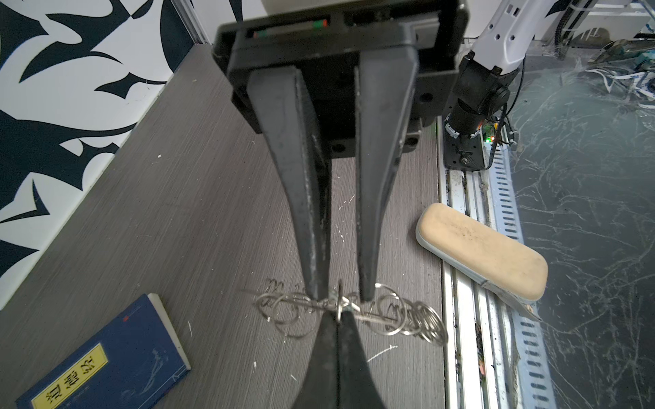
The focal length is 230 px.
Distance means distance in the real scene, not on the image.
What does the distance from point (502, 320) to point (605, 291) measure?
159mm

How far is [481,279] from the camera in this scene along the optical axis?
12.90 inches

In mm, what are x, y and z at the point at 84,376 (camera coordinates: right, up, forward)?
(-347, -233, 316)

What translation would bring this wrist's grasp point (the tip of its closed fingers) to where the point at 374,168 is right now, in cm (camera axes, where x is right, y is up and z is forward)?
(1.4, 6.0, -1.4)

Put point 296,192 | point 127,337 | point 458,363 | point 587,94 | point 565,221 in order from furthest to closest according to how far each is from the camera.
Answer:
point 587,94
point 565,221
point 127,337
point 458,363
point 296,192

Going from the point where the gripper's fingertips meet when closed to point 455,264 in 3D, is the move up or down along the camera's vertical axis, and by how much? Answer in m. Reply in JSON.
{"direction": "down", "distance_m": 0.046}

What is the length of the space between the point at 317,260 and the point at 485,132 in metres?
0.518

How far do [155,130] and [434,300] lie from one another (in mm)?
684

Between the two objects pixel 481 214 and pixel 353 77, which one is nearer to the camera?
pixel 353 77

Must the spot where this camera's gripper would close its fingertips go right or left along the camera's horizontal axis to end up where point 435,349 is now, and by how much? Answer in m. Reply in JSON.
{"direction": "right", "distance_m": 0.139}

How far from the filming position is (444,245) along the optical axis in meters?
0.340

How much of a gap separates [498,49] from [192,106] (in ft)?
2.124

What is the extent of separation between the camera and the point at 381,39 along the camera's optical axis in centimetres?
8.6

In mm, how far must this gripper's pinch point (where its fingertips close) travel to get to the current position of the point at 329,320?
12

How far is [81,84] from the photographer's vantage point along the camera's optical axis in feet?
1.570

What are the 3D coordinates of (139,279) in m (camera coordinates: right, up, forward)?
(-0.334, -0.133, 0.388)

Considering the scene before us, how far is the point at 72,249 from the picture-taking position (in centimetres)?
42.1

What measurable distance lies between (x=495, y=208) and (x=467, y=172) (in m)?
0.077

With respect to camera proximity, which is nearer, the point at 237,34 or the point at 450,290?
the point at 237,34

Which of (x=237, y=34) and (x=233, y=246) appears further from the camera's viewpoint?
(x=233, y=246)

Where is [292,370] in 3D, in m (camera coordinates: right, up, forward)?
(-0.060, -0.227, 0.317)

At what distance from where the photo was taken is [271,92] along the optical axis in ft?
0.290

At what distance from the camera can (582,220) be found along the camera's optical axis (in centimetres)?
38.2

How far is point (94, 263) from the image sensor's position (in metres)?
0.406

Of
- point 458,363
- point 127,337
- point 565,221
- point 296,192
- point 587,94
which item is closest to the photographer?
point 296,192

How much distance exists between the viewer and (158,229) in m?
0.428
